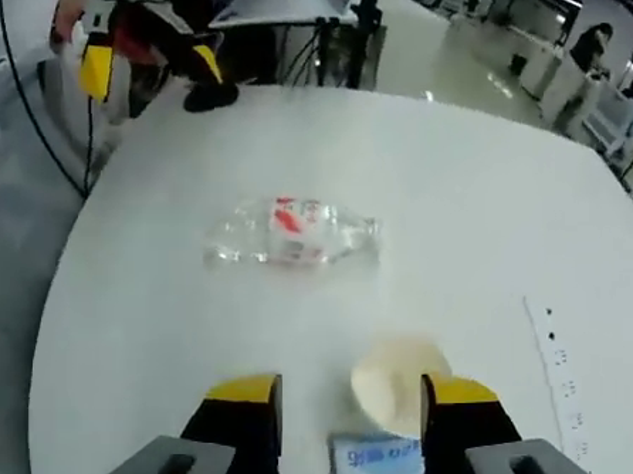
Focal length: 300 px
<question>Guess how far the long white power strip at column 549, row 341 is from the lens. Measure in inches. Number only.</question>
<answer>11.0</answer>
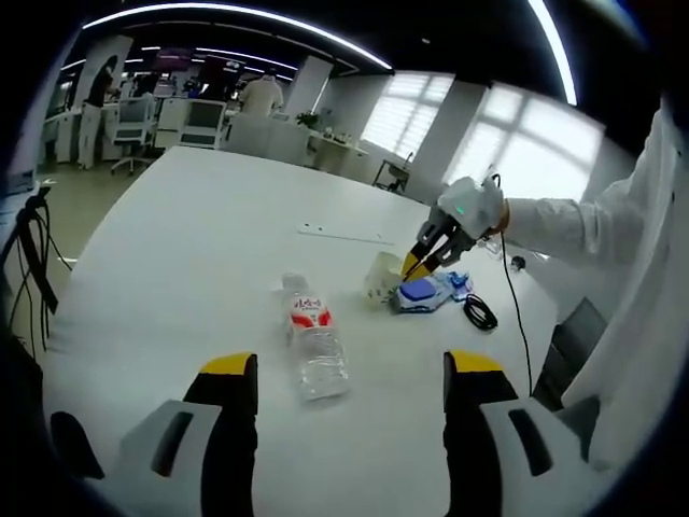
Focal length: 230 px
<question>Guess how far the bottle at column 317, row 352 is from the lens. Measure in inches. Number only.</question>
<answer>8.9</answer>
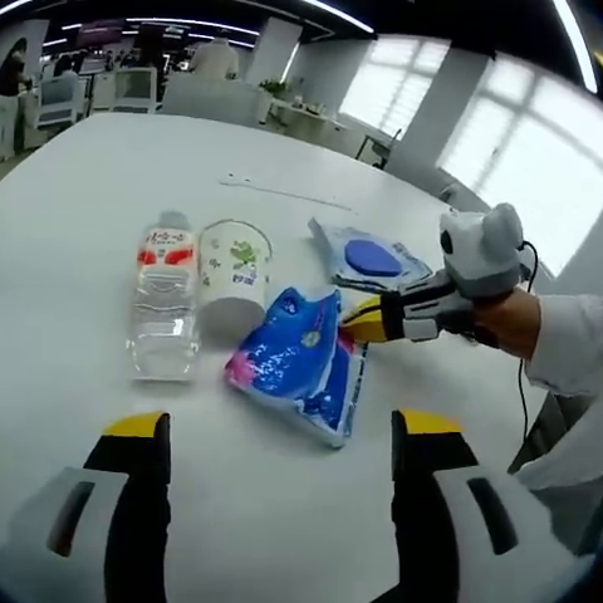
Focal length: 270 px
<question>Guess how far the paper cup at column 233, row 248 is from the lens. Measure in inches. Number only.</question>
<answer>8.3</answer>
